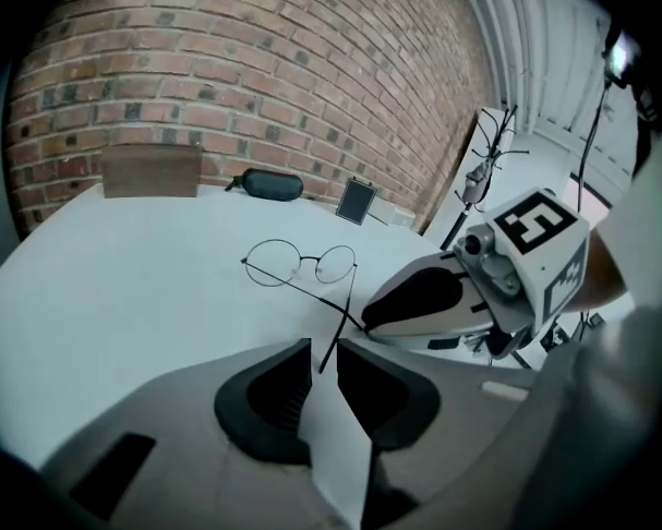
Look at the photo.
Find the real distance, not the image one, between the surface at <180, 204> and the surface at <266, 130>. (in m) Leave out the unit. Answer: 0.299
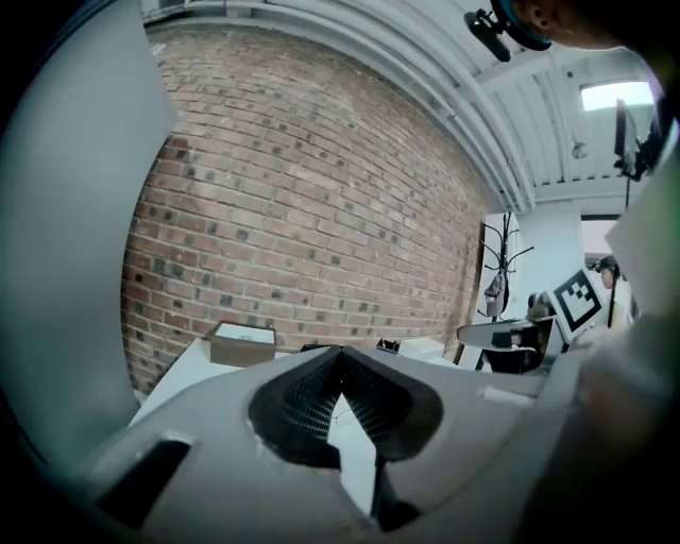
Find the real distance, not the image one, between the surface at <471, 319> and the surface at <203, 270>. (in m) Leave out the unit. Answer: 1.920
